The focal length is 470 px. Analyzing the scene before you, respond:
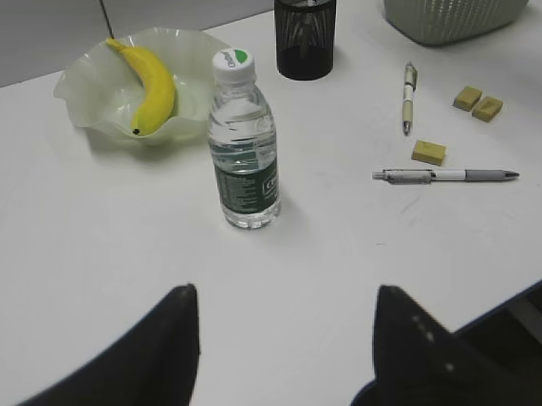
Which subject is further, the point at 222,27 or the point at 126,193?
the point at 222,27

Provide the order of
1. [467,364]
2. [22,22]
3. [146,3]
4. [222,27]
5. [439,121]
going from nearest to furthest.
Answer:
1. [467,364]
2. [439,121]
3. [22,22]
4. [146,3]
5. [222,27]

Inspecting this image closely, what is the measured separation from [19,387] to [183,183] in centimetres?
23.4

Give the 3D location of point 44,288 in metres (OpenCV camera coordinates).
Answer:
(-0.201, 0.076, 0.422)

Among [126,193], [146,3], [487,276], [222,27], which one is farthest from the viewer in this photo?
[222,27]

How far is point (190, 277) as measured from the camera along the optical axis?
42.1 centimetres

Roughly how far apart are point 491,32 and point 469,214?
1.187 feet

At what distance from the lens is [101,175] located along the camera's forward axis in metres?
0.516

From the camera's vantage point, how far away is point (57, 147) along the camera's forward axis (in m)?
0.552

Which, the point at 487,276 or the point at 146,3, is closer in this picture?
the point at 487,276

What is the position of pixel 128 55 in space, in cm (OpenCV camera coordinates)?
(-18.2, -18.9, 59.7)

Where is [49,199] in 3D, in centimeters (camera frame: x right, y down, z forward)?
(-23.2, -0.4, 49.6)

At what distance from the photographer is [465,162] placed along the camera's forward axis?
0.499 m

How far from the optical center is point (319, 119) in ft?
1.847

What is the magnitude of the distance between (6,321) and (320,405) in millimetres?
270

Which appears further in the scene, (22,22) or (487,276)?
(22,22)

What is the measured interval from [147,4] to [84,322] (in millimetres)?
467

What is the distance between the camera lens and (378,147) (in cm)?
52.2

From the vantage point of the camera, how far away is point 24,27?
1.997ft

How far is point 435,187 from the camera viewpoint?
478 millimetres

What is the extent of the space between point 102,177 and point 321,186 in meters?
0.238

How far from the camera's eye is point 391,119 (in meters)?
0.555

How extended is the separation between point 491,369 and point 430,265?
1.158ft
